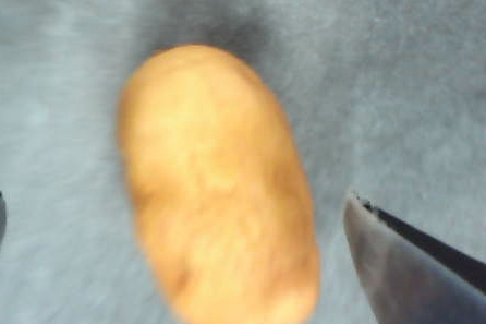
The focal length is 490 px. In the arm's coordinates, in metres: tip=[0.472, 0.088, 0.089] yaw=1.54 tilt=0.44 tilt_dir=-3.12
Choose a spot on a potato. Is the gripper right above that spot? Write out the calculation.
Potato: at (216, 189)
Where the gripper would land: (189, 220)
Offset right in the picture ≈ 0.008 m
Offset up in the picture ≈ 0.009 m
Picture right, in the arm's axes = (cos(yaw), sin(yaw)) = (cos(1.54), sin(1.54)) = (0.031, 1.000)
Picture up, in the arm's axes = (-sin(yaw), cos(yaw)) = (-1.000, 0.031)
Move = offset right × picture right + offset up × picture up = 0.008 × (0.031, 1.000) + 0.009 × (-1.000, 0.031) = (-0.009, 0.008) m
Target = tip + move = (0.472, 0.088) + (-0.009, 0.008) = (0.463, 0.096) m
Length of the move = √((-0.009)² + 0.008²) = 0.012 m
Lined up (within 0.02 m)? 0.012 < 0.02, so yes
